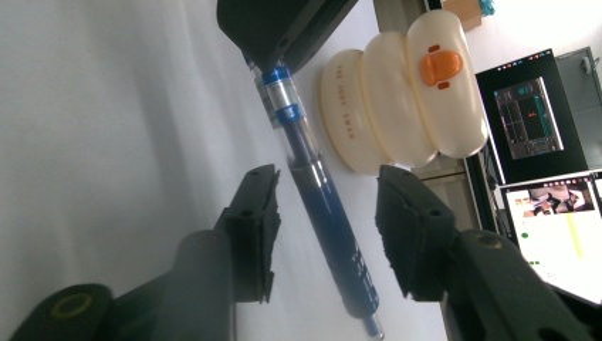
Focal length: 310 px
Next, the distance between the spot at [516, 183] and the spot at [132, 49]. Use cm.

My estimate is 180.5cm.

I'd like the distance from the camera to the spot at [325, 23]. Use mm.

It's roughly 95mm from the lens.

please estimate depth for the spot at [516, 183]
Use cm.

Around 151.4cm.

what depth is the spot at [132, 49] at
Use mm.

About 107mm.

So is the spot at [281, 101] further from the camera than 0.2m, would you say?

No.

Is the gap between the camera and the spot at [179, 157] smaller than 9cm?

No.

